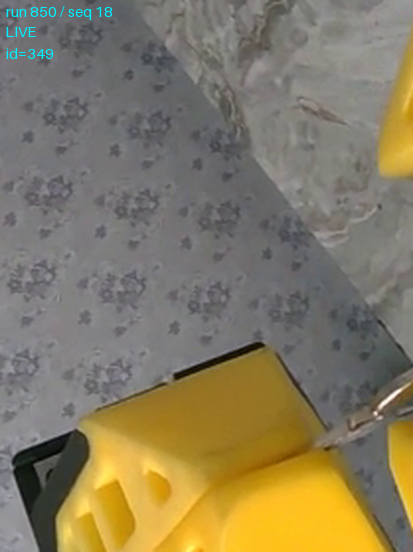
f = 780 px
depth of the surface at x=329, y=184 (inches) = 27
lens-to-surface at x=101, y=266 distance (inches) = 28
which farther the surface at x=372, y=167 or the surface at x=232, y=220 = surface at x=232, y=220
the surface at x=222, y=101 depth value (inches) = 28
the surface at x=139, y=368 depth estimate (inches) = 28
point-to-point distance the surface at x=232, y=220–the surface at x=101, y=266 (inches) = 6
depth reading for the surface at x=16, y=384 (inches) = 26
